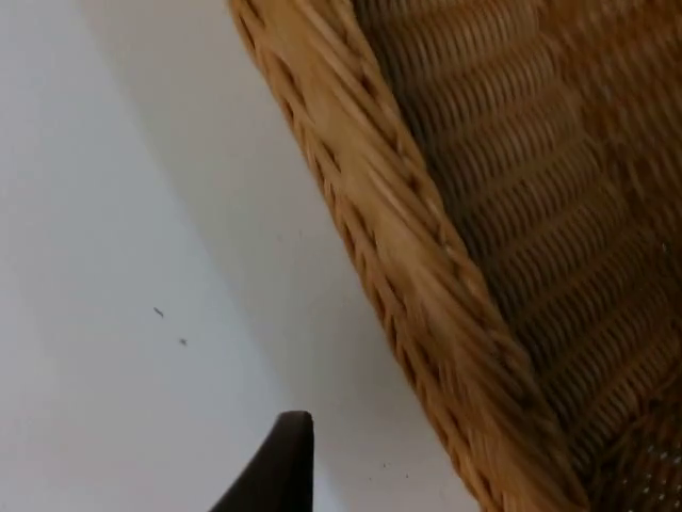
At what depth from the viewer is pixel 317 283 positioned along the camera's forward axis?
0.226m

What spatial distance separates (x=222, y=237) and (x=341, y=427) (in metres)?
0.075

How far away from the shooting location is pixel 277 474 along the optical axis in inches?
3.34

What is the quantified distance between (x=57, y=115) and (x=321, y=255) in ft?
0.306

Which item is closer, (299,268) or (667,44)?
(299,268)

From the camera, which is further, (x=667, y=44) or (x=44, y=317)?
(x=667, y=44)

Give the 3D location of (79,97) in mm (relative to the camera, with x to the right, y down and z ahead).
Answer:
(-79, -51, 197)

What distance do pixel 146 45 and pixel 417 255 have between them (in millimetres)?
115

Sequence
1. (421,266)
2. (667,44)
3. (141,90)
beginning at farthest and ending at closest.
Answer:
(667,44)
(141,90)
(421,266)

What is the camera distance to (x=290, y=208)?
0.227 metres

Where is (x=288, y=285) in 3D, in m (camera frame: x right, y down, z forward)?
(-0.019, 0.006, 0.220)

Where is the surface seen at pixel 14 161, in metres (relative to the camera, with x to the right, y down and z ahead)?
(-0.092, -0.029, 0.183)

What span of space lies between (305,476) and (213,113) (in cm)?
15.8

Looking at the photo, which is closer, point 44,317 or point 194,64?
point 44,317

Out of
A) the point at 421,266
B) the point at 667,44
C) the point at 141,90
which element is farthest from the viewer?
the point at 667,44

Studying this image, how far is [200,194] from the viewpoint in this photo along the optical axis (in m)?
0.210

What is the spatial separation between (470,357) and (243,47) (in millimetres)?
137

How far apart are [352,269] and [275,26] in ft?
0.295

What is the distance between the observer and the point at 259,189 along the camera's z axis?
0.729ft

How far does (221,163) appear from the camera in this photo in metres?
0.217

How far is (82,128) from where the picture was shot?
19.5 cm

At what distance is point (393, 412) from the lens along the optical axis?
0.759 ft

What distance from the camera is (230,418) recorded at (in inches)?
7.86
